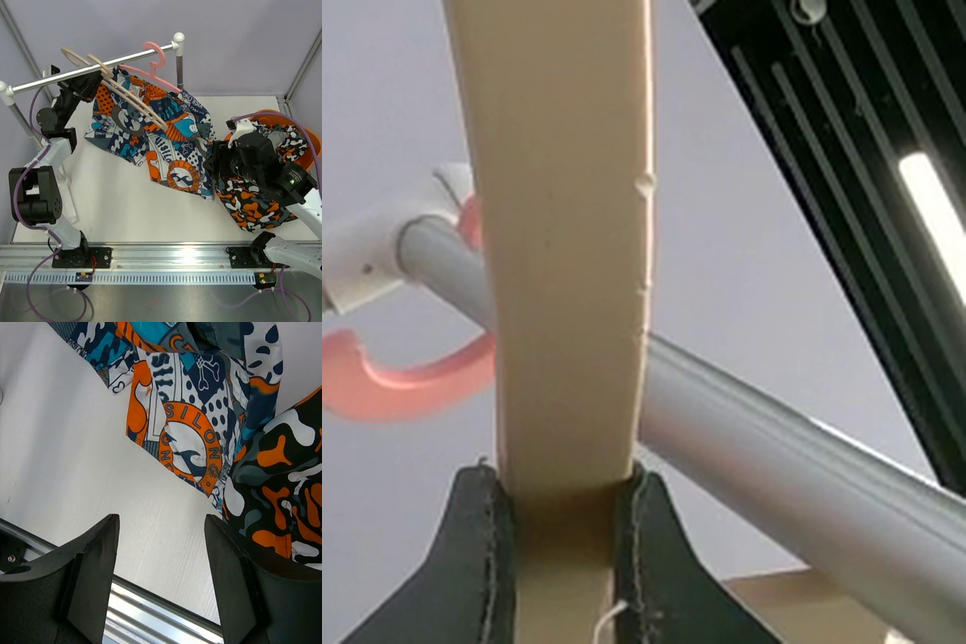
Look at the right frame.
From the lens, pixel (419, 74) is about 38.4 inches away.
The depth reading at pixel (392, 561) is 35.6 inches.
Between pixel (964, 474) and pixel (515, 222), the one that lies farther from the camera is pixel (964, 474).
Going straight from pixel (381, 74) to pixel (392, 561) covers 16.2 inches.
